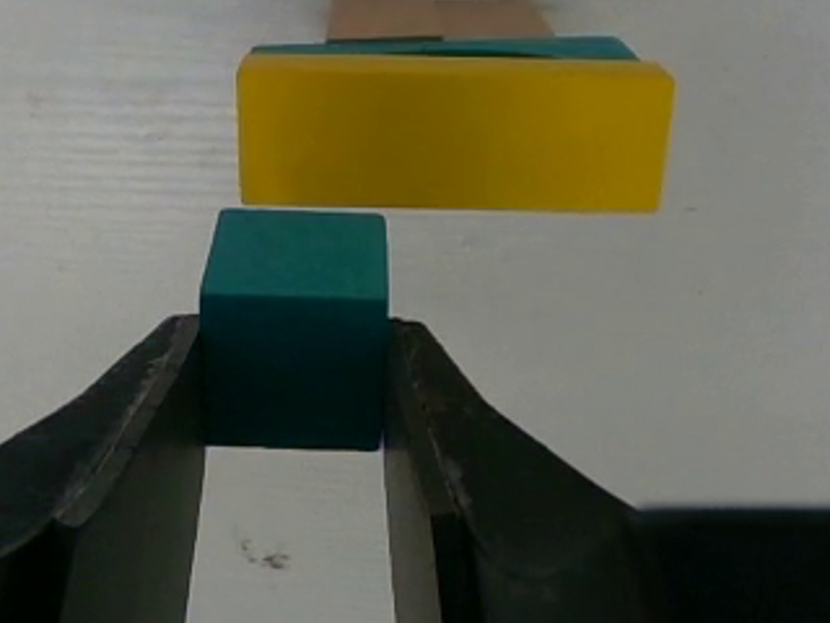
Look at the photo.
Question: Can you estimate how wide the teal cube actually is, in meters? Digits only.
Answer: 0.025

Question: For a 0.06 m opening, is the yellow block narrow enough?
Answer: Yes.

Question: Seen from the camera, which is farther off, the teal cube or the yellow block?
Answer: yellow block

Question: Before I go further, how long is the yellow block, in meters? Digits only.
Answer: 0.074

